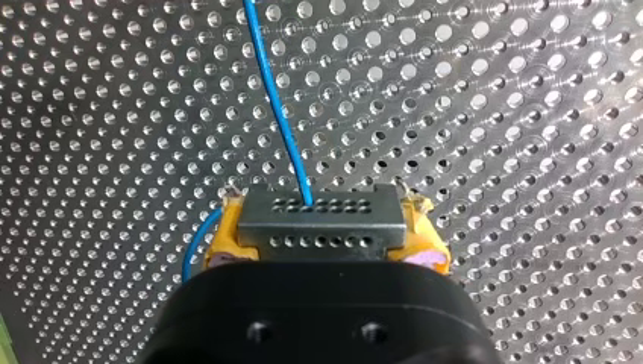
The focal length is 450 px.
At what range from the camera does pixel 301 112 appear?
297mm

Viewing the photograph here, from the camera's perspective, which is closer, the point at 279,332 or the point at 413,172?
the point at 279,332

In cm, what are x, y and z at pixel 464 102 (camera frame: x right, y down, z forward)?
(8.5, -5.0, 26.8)

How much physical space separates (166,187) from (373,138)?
0.166 meters

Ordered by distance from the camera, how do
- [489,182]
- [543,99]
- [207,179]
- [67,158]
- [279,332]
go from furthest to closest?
1. [67,158]
2. [207,179]
3. [489,182]
4. [543,99]
5. [279,332]

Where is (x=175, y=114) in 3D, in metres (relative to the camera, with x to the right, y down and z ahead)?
(-0.102, -0.051, 0.321)

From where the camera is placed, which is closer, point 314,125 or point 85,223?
point 314,125

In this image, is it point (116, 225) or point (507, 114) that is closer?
point (507, 114)

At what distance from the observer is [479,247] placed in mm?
304

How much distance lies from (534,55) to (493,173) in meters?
0.072

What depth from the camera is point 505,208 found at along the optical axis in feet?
0.948

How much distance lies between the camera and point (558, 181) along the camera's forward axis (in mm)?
274

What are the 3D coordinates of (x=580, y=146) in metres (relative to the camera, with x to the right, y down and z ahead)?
(0.149, -0.024, 0.262)

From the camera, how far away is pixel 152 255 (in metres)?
0.387

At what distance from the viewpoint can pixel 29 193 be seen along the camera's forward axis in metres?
0.388

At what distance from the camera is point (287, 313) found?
7.6 centimetres

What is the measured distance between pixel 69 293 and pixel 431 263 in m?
0.417

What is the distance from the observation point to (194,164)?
1.107ft

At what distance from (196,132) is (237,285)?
25.9 cm

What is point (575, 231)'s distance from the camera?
28.4 cm

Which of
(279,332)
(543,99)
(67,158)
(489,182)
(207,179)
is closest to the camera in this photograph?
(279,332)

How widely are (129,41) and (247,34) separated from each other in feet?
0.283

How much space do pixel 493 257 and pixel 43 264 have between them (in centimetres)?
39.0
